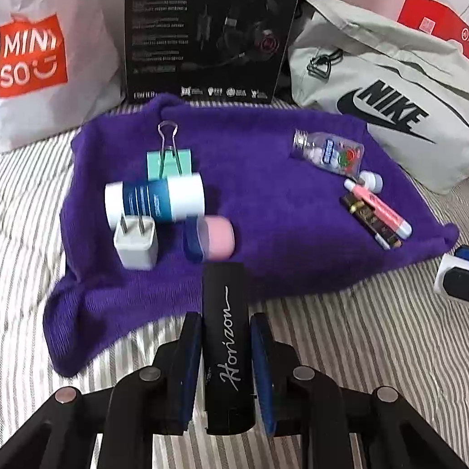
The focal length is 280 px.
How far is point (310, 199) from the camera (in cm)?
25.8
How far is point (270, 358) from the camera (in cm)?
8.7
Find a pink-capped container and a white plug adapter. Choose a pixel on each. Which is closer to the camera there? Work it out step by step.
Pink-capped container: pixel (213, 238), depth ≈ 19.8 cm
White plug adapter: pixel (135, 243), depth ≈ 17.7 cm
Depths: 17.7 < 19.8
Answer: white plug adapter
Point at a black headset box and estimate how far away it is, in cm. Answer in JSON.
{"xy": [211, 22], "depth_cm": 25.1}
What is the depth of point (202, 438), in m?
0.14
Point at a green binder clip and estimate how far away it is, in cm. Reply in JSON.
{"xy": [169, 160], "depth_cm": 24.3}
